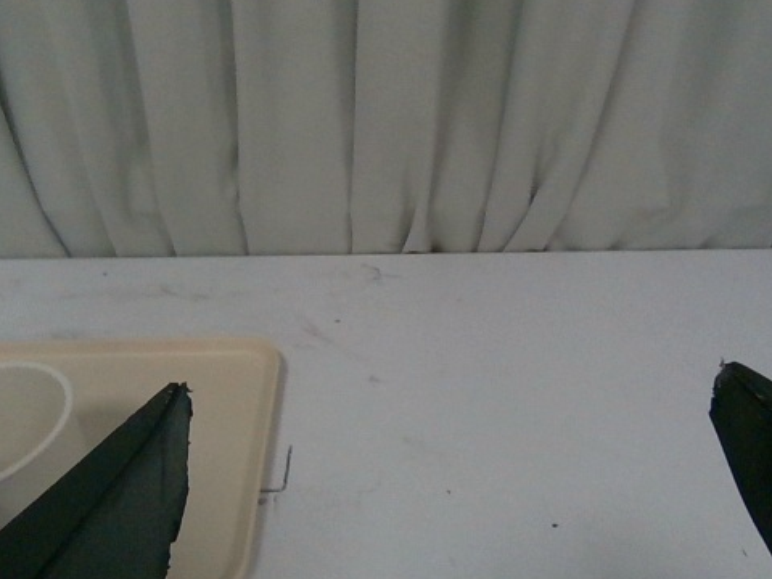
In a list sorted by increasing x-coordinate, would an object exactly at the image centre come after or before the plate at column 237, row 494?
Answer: after
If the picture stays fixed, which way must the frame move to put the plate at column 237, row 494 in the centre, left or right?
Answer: left
